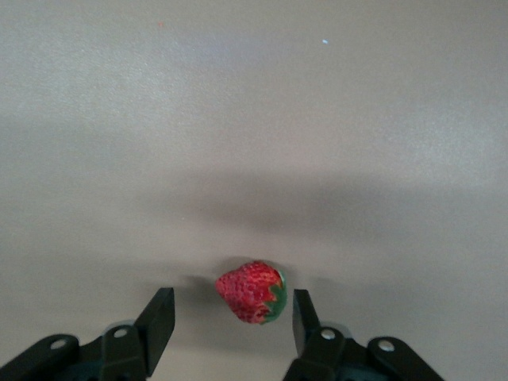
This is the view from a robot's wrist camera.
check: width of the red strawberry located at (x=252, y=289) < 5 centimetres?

Yes

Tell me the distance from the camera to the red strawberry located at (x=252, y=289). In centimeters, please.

15.3 centimetres

